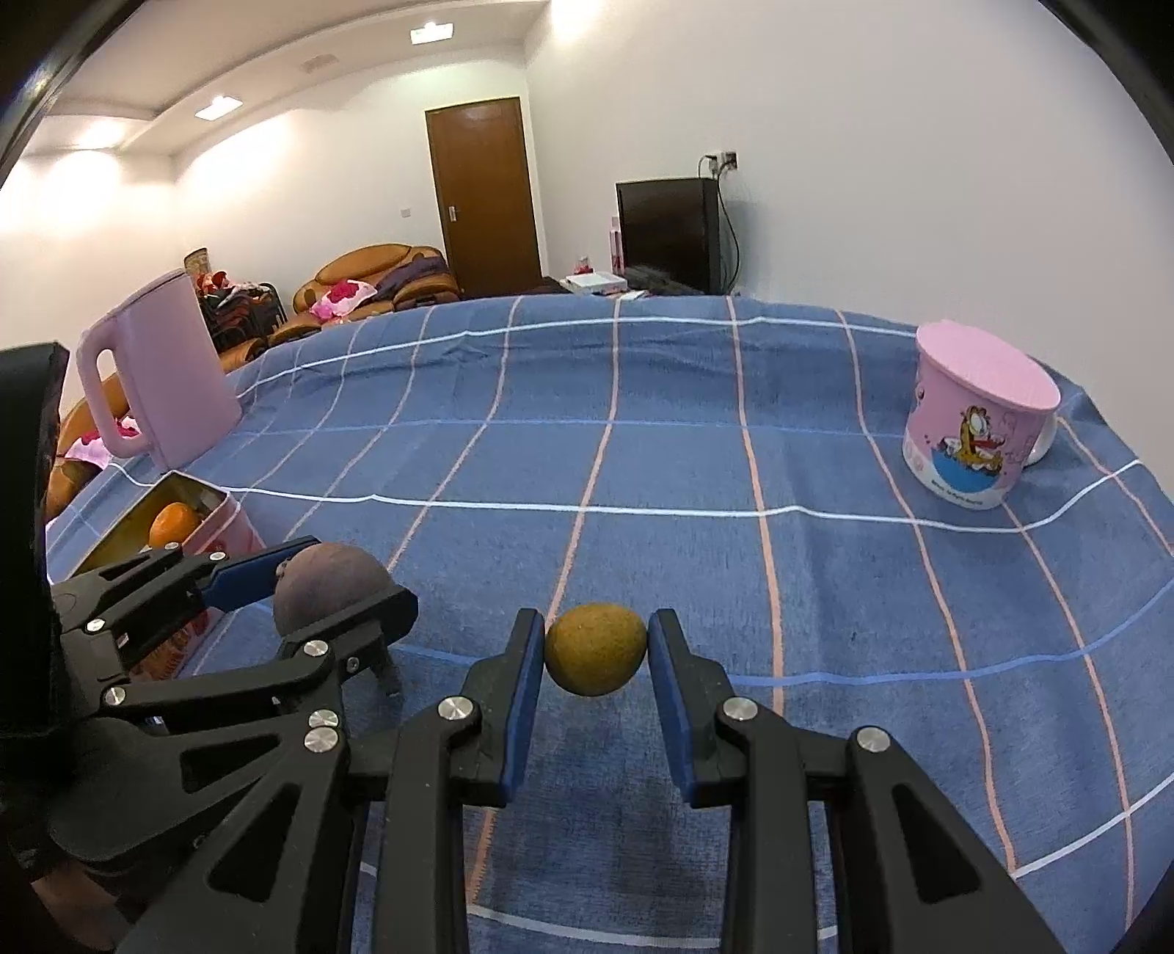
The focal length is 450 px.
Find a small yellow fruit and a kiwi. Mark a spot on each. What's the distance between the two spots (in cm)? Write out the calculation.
Small yellow fruit: pixel (596, 643), depth ≈ 11.0 cm
Kiwi: pixel (328, 577), depth ≈ 12.6 cm
Gap across the image ≈ 8.7 cm
Depth gap = 12.6 - 11.0 = 1.6 cm
Distance = √(gap across the image² + depth gap²) = √(8.7² + 1.6²) = 8.8 cm
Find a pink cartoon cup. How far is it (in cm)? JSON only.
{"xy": [972, 428], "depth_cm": 17.2}
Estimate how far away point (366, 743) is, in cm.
6.9
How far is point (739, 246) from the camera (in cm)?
134.0
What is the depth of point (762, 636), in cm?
15.4
